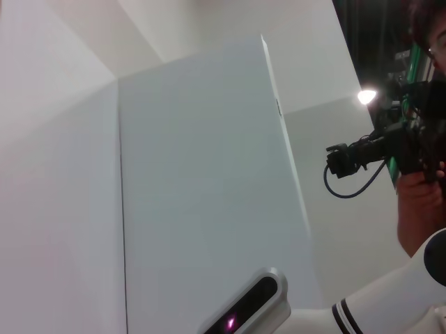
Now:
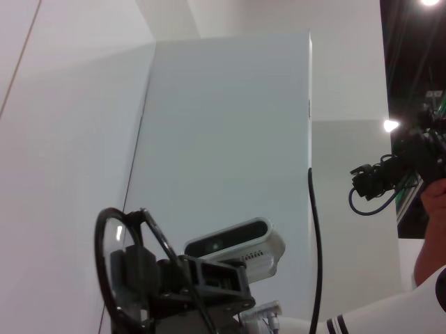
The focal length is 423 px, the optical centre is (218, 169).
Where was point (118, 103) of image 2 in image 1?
[93, 148]
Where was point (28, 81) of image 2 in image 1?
out of view
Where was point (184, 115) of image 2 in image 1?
[160, 143]
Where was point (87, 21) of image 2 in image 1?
[43, 79]
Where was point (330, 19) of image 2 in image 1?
[282, 11]
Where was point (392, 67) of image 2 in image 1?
[355, 39]
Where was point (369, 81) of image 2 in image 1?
[334, 61]
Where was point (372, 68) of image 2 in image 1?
[333, 48]
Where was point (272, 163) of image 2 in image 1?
[255, 168]
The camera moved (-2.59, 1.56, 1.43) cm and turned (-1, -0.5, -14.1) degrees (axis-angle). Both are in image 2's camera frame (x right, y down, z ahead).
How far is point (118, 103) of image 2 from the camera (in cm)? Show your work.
Same point in image 1: (93, 148)
Lens distortion: small
With the camera's turn undone = (93, 148) rotated by (1, 0.5, 14.1) degrees = (107, 111)
Disparity in x = 107 - 118 = -11 px
Pixels from centre = 107 - 218 = -111 px
Depth = (focal length * move right - pixels from centre * move ahead) / disparity = (423 * (-2.59) - (-111) * 1.43) / (-11) = (-1095.57 - (-158.73)) / (-11) = -936.84 / (-11) = 85.2 cm
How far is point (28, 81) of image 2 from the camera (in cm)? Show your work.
Same point in image 1: out of view, so can't triangulate
Depth by eye ~ 61.7 cm
